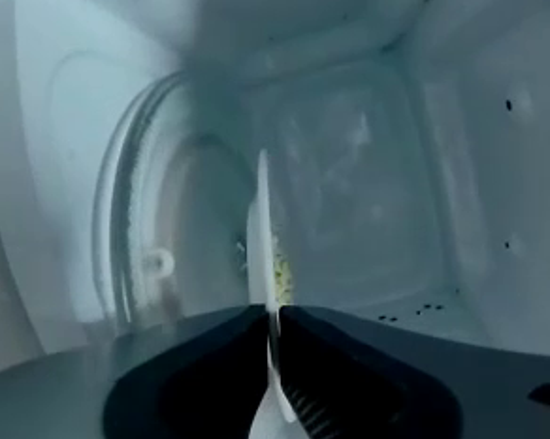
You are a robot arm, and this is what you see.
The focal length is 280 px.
| point <324, 187> camera range | 29.4 cm |
| front-most of point <405, 104>, point <358, 283> | Point <405, 104> |
| point <394, 179> depth from viewpoint | 28.5 cm |
| distance camera to point <387, 200> | 29.2 cm |
| estimated depth of point <404, 81> | 25.4 cm |
| Euclidean distance point <405, 104> to point <358, 283> | 20.1 cm |
| dist point <404, 81> to point <321, 138> | 10.5 cm |
